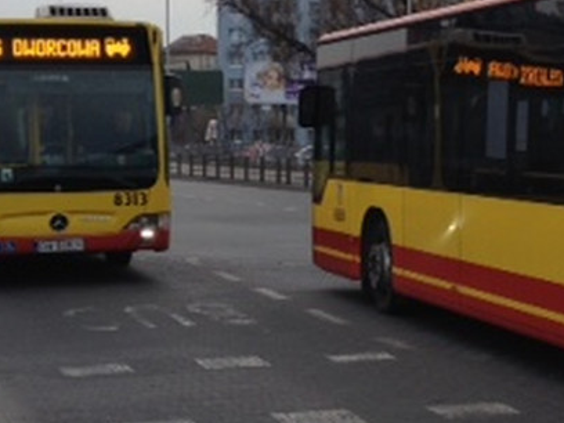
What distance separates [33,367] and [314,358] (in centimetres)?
208

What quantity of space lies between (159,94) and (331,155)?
2442mm

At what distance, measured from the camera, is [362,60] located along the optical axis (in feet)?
46.4

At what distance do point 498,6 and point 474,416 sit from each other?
3534mm

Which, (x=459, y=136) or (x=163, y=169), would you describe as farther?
(x=163, y=169)

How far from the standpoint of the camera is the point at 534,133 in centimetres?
1029

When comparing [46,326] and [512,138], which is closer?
[512,138]

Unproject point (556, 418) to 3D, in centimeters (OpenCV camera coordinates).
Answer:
(167, 126, 893)

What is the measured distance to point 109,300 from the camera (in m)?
15.3

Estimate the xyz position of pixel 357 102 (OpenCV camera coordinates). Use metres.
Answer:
(0.74, -1.06, 14.31)

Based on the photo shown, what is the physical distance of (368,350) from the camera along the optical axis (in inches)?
460

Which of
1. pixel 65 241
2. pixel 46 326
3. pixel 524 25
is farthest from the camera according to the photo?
pixel 65 241

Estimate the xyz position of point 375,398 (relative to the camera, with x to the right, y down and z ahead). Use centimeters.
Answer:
(61, 121, 955)

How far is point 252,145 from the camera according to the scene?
78.2 meters

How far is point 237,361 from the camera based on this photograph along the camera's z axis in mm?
11100

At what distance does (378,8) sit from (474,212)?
3541cm

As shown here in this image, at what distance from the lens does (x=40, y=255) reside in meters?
16.9

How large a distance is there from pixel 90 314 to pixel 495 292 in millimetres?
4627

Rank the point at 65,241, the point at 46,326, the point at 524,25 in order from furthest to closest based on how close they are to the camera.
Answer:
1. the point at 65,241
2. the point at 46,326
3. the point at 524,25

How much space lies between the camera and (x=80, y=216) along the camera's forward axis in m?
16.2

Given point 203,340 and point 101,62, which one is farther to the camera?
point 101,62

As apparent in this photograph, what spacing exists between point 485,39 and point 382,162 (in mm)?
2689

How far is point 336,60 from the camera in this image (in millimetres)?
14997
